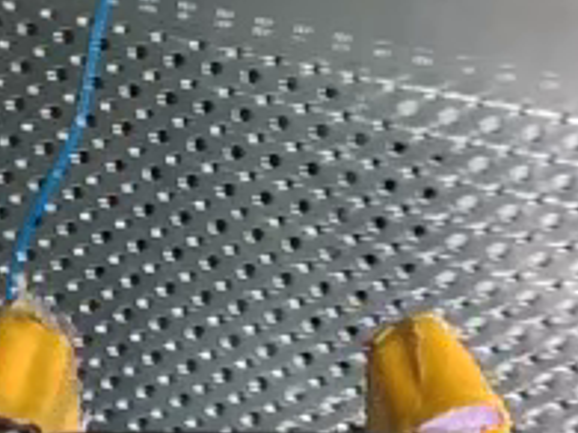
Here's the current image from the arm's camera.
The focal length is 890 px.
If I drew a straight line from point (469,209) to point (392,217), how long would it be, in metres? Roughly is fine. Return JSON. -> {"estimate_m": 0.04}
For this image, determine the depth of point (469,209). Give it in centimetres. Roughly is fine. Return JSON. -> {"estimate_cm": 45}
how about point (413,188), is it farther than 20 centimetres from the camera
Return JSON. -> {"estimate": true}
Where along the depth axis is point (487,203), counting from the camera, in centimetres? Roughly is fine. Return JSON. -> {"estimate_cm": 45}
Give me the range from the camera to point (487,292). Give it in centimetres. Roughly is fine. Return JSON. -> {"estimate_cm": 46}
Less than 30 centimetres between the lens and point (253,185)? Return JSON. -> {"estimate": false}
